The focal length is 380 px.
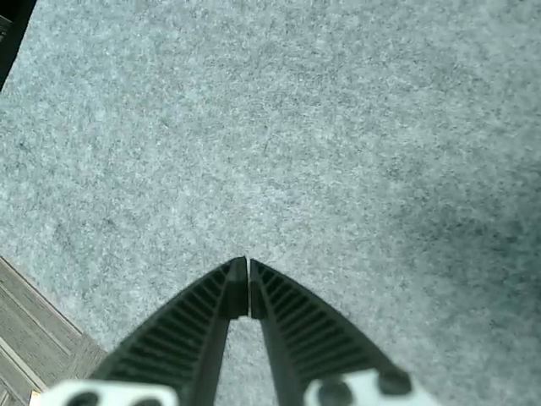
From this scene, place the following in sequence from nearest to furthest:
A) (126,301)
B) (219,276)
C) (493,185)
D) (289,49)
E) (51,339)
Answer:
(219,276), (493,185), (289,49), (126,301), (51,339)

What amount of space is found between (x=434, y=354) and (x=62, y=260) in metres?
0.255

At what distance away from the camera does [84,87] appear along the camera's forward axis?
0.289m

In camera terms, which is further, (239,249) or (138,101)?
(138,101)

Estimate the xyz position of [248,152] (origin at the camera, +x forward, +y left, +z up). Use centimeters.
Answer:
(24.0, 1.3, 3.2)

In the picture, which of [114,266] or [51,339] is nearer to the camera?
[114,266]

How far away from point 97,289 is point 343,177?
0.189 meters

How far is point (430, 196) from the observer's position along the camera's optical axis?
0.204 metres

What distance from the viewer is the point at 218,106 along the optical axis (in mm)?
250

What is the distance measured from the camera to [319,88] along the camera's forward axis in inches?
8.98

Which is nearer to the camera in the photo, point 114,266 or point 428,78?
point 428,78

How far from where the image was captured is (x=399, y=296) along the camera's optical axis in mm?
206

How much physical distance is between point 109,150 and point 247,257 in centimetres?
13.2

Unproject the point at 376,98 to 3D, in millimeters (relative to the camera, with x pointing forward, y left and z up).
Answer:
(217, -61, 60)

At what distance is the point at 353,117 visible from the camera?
22.0 cm

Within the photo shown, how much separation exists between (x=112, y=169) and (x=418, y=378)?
235 millimetres

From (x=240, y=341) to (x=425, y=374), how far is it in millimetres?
105

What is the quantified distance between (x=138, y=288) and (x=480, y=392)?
0.690 ft

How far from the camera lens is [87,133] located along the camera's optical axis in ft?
0.935

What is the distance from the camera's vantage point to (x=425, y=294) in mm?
202

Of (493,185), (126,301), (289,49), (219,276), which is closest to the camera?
(219,276)

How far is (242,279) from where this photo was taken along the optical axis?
0.124 m

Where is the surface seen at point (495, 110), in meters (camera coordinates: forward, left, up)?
(0.196, -0.116, 0.048)
